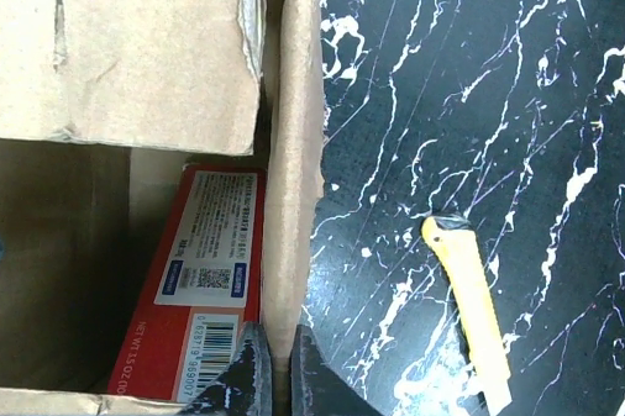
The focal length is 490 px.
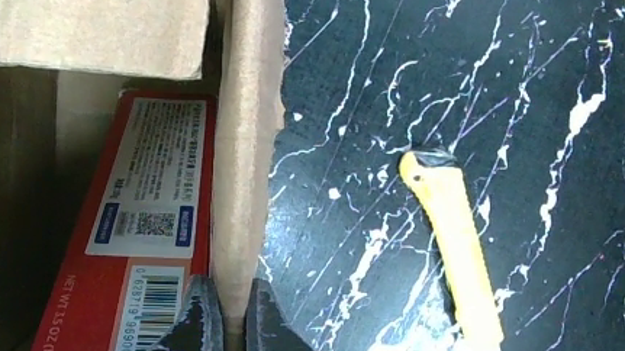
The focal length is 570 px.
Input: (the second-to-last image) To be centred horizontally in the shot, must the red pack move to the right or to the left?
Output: right
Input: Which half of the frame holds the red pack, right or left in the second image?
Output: left
